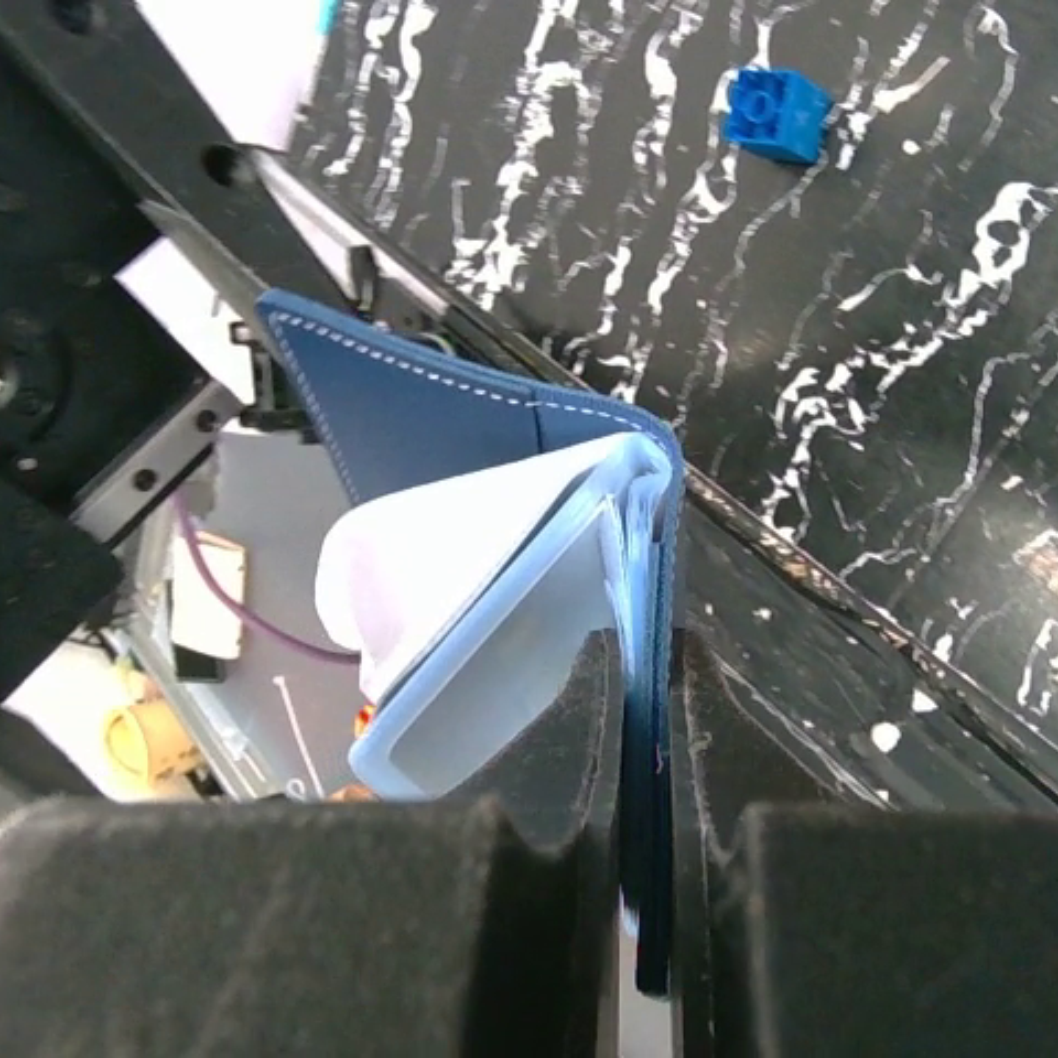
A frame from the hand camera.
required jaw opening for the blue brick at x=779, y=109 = 4 centimeters
